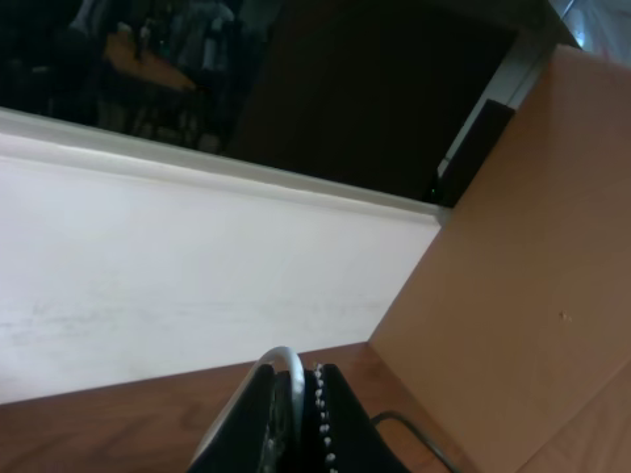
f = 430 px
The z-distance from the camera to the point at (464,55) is 31 inches.
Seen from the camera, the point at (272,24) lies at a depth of 22 inches.
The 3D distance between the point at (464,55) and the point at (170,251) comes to 25 inches.
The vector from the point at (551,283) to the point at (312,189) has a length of 19 inches.
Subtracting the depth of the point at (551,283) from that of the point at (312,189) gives -5 inches.
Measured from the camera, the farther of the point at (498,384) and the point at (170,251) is the point at (498,384).
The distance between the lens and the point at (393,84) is 29 inches.
